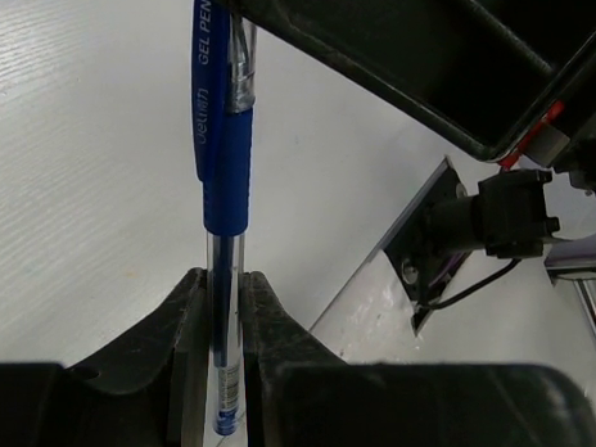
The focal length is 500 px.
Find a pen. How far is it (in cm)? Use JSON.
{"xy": [224, 37], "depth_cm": 8.4}
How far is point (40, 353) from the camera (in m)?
0.299
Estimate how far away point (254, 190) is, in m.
0.431
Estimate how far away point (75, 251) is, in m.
0.322
